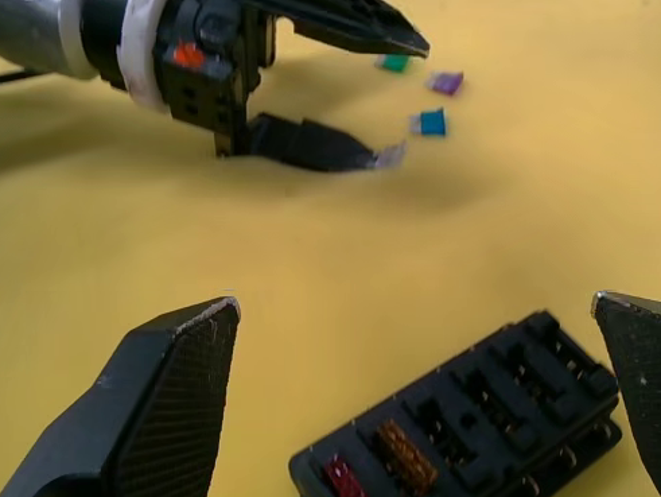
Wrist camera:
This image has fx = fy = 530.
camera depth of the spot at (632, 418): 8.9 centimeters
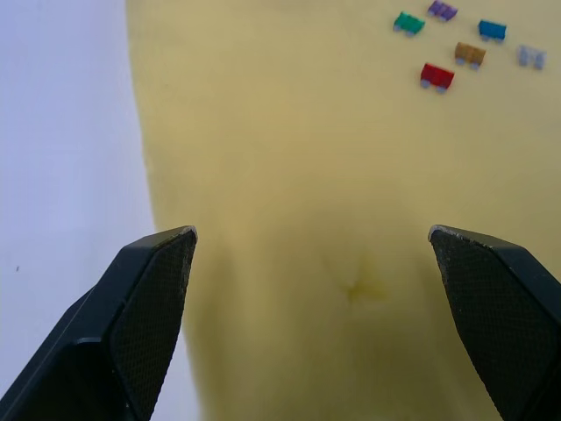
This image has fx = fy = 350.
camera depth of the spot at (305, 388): 9.9 centimeters
